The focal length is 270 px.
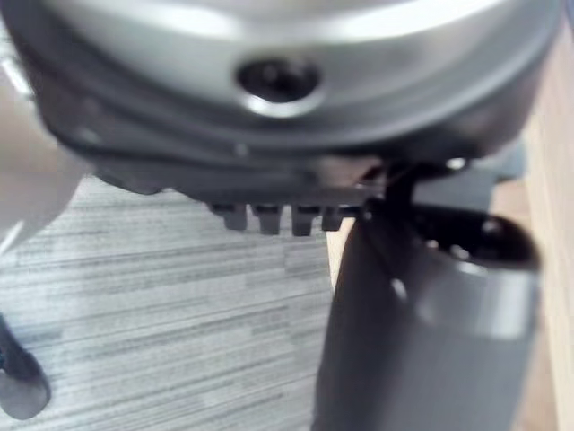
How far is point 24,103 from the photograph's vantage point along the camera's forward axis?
0.517 ft

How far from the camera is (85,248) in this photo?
50.2 cm

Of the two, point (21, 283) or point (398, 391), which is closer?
point (398, 391)

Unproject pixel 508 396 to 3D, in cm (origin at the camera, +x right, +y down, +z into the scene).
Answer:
(3.5, 2.8, 4.5)

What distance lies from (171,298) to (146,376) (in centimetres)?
16.5

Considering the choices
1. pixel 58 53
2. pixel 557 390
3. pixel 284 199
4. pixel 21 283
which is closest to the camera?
pixel 58 53

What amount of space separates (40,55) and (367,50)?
5.5 centimetres

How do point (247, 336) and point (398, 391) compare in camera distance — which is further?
point (247, 336)

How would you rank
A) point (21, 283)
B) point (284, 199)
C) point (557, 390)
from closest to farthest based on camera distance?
point (284, 199), point (557, 390), point (21, 283)

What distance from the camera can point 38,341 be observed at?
480 millimetres

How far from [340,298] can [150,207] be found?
571mm

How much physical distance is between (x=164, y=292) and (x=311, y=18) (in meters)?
0.61

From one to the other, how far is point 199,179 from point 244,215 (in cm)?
5.3

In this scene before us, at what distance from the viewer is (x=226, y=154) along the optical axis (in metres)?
0.05

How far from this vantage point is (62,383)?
0.50 meters

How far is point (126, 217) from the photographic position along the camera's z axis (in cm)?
52.4

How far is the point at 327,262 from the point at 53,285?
22.25 inches

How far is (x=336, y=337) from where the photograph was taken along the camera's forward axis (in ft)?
0.20

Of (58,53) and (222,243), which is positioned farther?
(222,243)

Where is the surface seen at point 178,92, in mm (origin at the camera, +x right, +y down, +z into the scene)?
(-21, -24, 47)

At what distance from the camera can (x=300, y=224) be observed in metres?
0.12

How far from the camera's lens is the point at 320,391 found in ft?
0.22

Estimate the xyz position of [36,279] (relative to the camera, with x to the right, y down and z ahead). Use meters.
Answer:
(-0.473, 0.088, 0.476)
